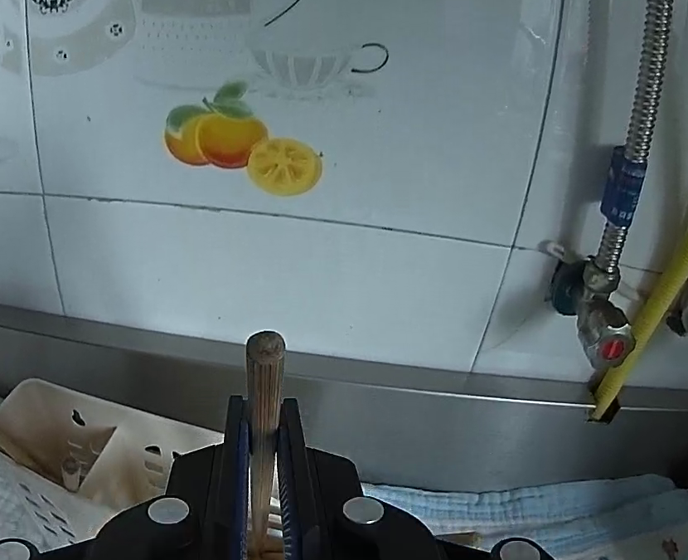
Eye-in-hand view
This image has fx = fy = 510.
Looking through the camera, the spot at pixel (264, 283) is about 35.2 cm away.
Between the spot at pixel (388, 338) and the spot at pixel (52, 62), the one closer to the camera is the spot at pixel (52, 62).
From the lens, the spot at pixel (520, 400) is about 36.6 cm away.
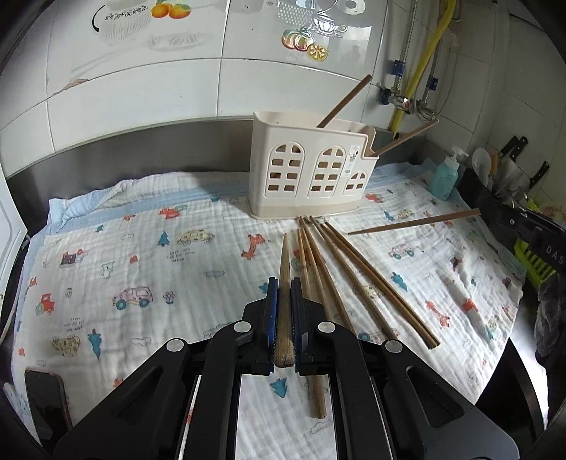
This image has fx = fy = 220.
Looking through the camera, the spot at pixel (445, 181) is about 47.0 cm away.
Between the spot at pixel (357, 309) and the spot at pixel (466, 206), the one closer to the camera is the spot at pixel (357, 309).
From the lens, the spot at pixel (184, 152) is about 32.1 cm away.
